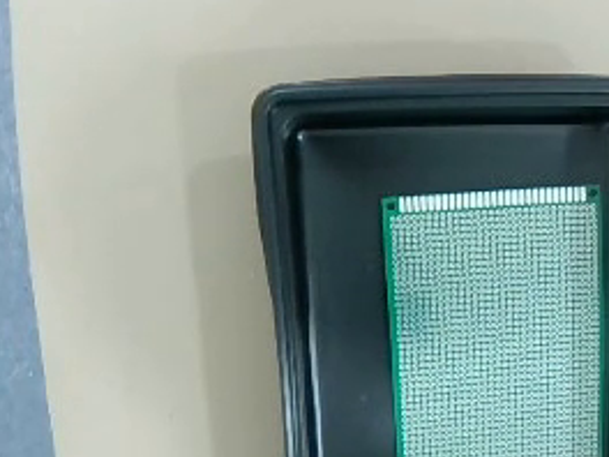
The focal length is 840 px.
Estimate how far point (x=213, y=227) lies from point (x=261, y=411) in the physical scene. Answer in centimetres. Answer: 6.9 cm.
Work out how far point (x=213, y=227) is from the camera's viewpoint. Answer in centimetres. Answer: 28.8 cm.
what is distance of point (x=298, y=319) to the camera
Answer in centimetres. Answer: 26.2 cm.
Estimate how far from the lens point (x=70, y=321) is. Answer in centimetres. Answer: 29.0 cm.
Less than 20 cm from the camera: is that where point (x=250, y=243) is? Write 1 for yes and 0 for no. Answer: 0
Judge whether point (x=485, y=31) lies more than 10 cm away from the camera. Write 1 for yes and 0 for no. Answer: 1
